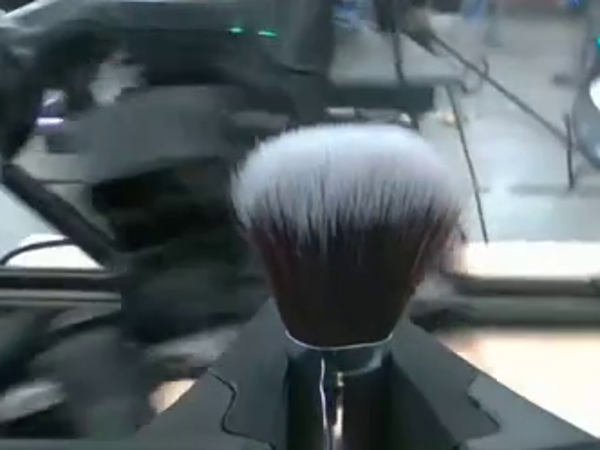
For this image, determine the depth of the fluffy brush at (347, 241).
A: 24.7cm B: 4.1cm C: 13.5cm D: 7.4cm
-> D: 7.4cm
For this image, determine the depth of the point at (481, 183).
A: 157.7cm B: 306.5cm C: 81.2cm
-> B: 306.5cm
For this image, determine the depth of the point at (226, 421).
A: 9.8cm B: 6.3cm C: 15.2cm D: 23.7cm
-> B: 6.3cm
